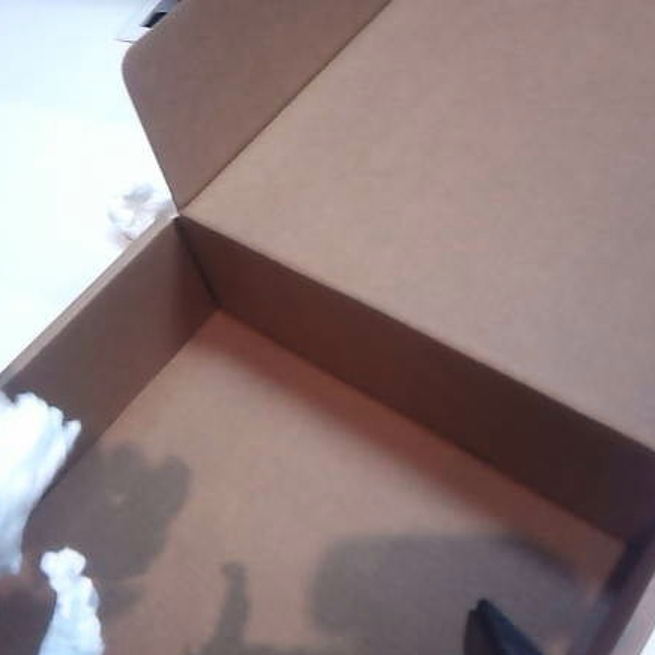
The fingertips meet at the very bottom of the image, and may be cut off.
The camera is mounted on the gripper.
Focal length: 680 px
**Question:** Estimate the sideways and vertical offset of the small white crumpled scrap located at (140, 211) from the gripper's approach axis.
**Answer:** 2.6 inches left; 1.3 inches down

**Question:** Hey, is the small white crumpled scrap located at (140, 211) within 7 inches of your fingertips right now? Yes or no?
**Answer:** no

